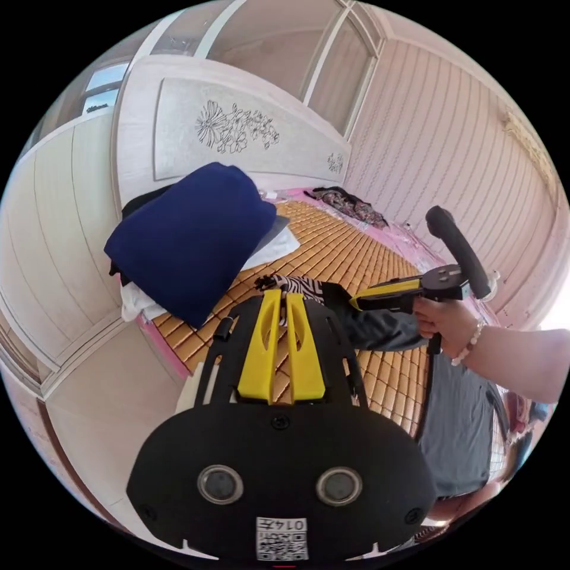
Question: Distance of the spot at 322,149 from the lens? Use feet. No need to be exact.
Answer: about 4 feet

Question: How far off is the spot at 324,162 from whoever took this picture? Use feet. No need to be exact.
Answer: about 4 feet

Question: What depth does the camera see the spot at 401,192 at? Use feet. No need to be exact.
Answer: about 5 feet

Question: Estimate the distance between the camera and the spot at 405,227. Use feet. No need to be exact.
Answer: about 6 feet

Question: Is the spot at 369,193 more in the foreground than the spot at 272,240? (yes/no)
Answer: no

